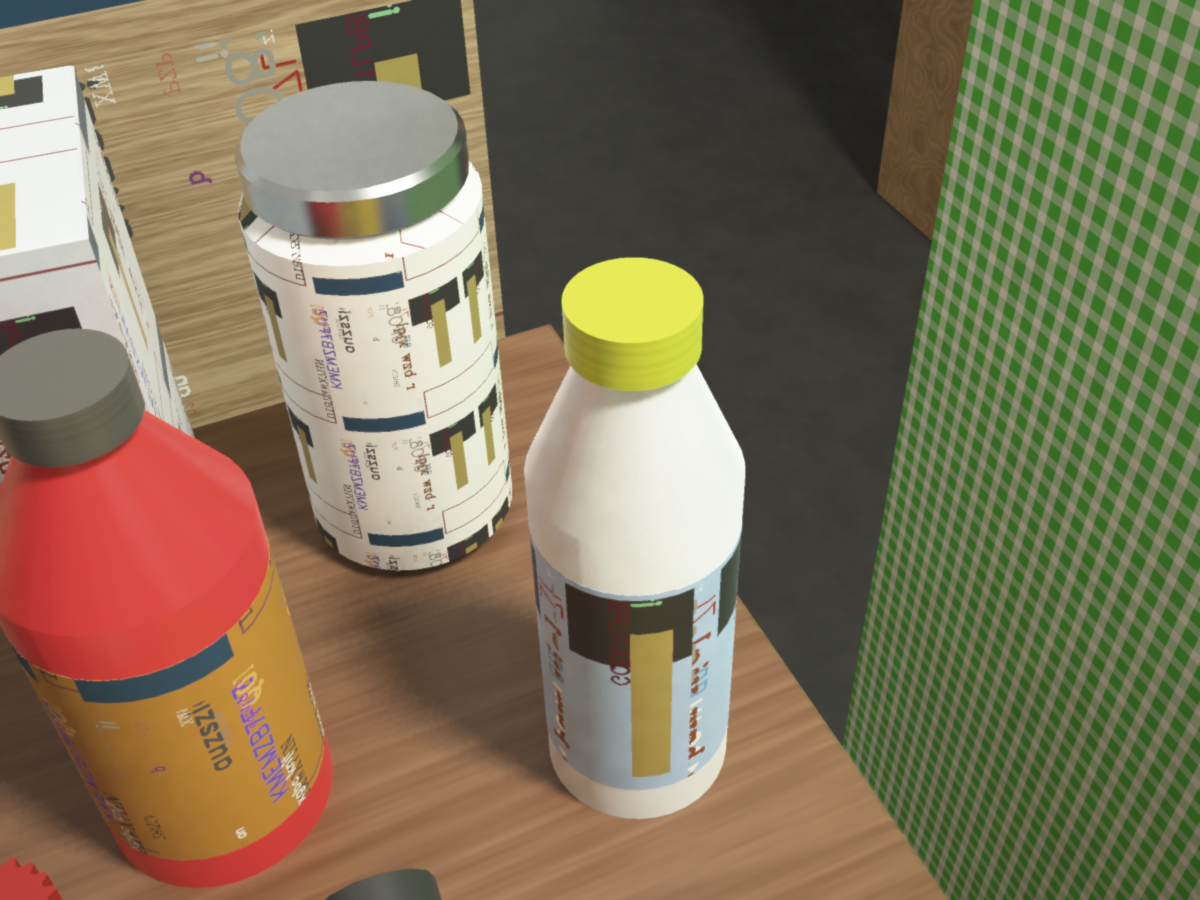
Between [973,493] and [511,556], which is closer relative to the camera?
[511,556]

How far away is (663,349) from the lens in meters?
0.269

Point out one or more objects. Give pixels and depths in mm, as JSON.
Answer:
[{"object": "bottle", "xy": [635, 545], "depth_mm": 292}]

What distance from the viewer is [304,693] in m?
0.350

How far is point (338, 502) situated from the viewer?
0.417 meters

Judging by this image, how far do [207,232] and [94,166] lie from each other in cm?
20.9

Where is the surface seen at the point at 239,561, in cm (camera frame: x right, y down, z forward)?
(-8.3, 2.6, 29.9)

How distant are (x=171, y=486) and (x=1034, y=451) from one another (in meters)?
0.424

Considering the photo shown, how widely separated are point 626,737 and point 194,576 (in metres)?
0.120

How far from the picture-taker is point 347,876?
35.9cm

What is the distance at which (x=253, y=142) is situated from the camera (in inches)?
14.08

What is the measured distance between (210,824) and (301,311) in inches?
5.48

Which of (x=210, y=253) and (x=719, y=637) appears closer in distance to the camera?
(x=719, y=637)

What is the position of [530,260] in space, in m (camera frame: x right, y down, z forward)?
(-0.095, -0.259, 1.784)

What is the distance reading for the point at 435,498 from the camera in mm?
414

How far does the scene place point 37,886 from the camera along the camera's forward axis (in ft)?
1.134

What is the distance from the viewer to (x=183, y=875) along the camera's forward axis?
35.3 cm

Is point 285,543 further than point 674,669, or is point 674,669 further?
point 285,543
